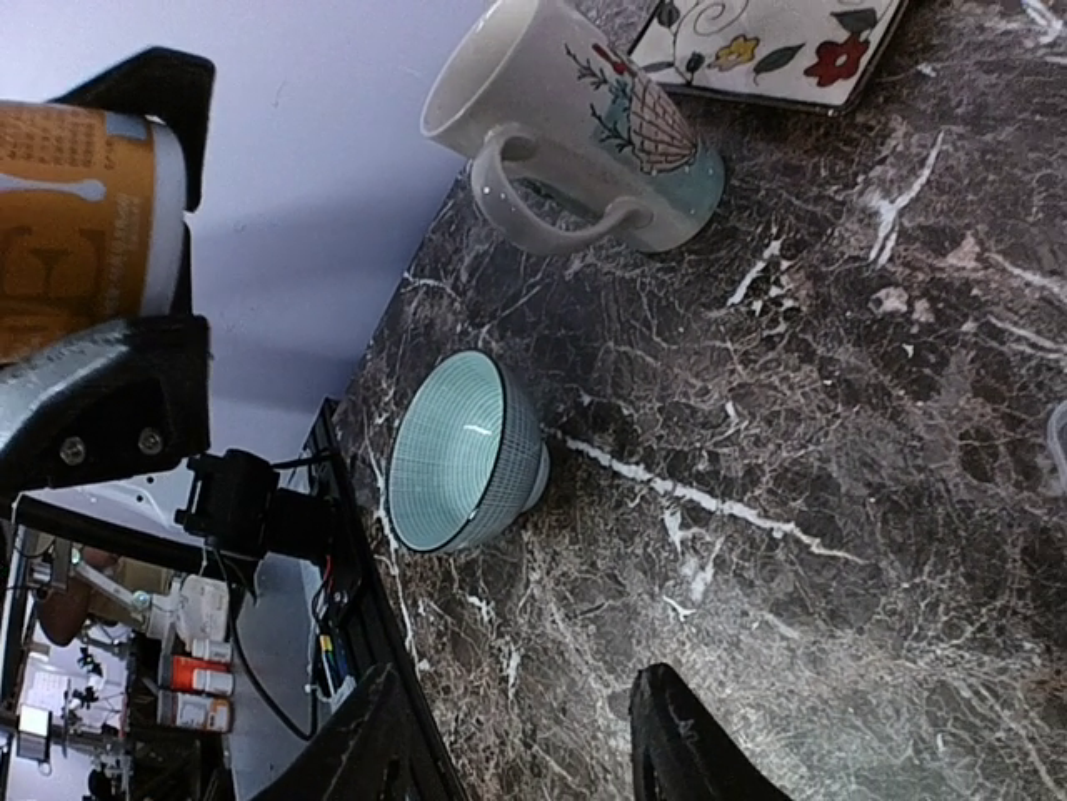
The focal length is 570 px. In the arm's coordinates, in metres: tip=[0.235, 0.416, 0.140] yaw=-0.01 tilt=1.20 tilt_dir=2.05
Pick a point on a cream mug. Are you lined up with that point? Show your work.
Cream mug: at (536, 99)
Going straight down, the gripper lands at: (811, 671)
Gap right in the picture ≈ -0.005 m
Gap up in the picture ≈ 0.206 m
Picture right, in the arm's axes = (cos(yaw), sin(yaw)) = (cos(-0.01), sin(-0.01)) = (1.000, -0.010)
Picture up, in the arm's axes = (-sin(yaw), cos(yaw)) = (0.010, 1.000)
Move = gap right × picture right + gap up × picture up = -0.005 × (1.000, -0.010) + 0.206 × (0.010, 1.000) = (-0.003, 0.206) m
Goal = tip + move = (0.235, 0.416) + (-0.003, 0.206) = (0.232, 0.622) m
Distance to move = √((-0.003)² + 0.206²) = 0.206 m
Lined up (within 0.02 m)? 0.206 ≥ 0.02, so no
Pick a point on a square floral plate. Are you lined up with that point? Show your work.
Square floral plate: at (802, 54)
Going straight down, the gripper lands at: (811, 671)
Gap right in the picture ≈ 0.089 m
Gap up in the picture ≈ 0.276 m
Picture right, in the arm's axes = (cos(yaw), sin(yaw)) = (cos(-0.01), sin(-0.01)) = (1.000, -0.010)
Picture up, in the arm's axes = (-sin(yaw), cos(yaw)) = (0.010, 1.000)
Move = gap right × picture right + gap up × picture up = 0.089 × (1.000, -0.010) + 0.276 × (0.010, 1.000) = (0.092, 0.275) m
Goal = tip + move = (0.235, 0.416) + (0.092, 0.275) = (0.327, 0.691) m
Distance to move = √(0.092² + 0.275²) = 0.290 m
Lined up (within 0.02 m)? 0.290 ≥ 0.02, so no
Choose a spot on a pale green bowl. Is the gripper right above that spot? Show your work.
Pale green bowl: at (469, 468)
Going straight down, the gripper lands at: (811, 671)
Gap right in the picture ≈ -0.182 m
Gap up in the picture ≈ 0.135 m
Picture right, in the arm's axes = (cos(yaw), sin(yaw)) = (cos(-0.01), sin(-0.01)) = (1.000, -0.010)
Picture up, in the arm's axes = (-sin(yaw), cos(yaw)) = (0.010, 1.000)
Move = gap right × picture right + gap up × picture up = -0.182 × (1.000, -0.010) + 0.135 × (0.010, 1.000) = (-0.181, 0.137) m
Goal = tip + move = (0.235, 0.416) + (-0.181, 0.137) = (0.054, 0.553) m
Distance to move = √((-0.181)² + 0.137²) = 0.227 m
Lined up (within 0.02 m)? 0.227 ≥ 0.02, so no
